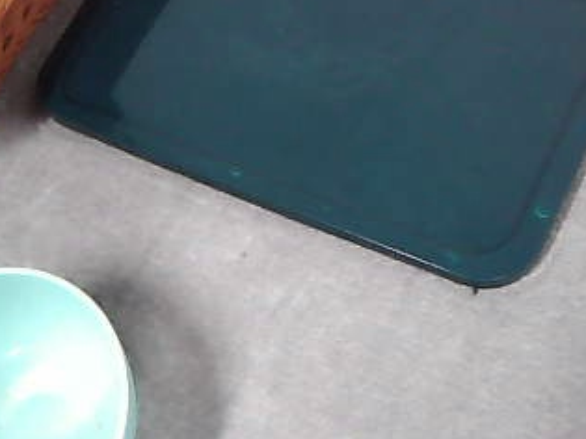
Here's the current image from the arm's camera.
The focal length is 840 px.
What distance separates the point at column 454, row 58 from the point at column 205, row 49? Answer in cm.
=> 12.4 cm.
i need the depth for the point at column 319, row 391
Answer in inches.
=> 13.9 in.
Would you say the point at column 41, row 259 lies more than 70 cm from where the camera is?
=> No.
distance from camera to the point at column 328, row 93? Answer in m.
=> 0.412 m.
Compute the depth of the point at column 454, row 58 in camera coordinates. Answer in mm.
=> 409 mm.
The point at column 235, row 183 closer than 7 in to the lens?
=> No.
